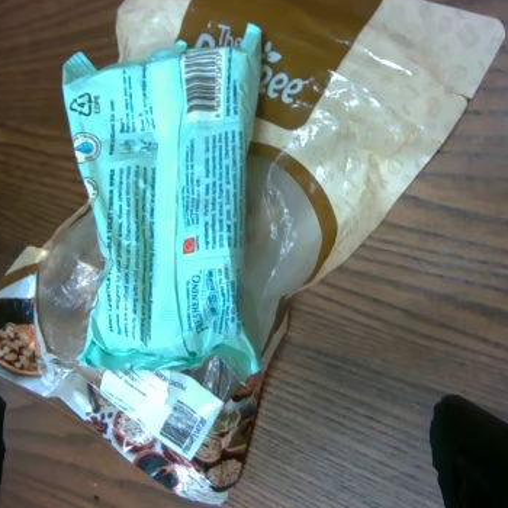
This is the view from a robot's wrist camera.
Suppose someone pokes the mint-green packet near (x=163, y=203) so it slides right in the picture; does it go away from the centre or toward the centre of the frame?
toward the centre

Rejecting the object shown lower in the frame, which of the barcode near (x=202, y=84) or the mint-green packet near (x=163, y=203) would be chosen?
the barcode

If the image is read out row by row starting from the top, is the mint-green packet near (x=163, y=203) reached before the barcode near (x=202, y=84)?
no

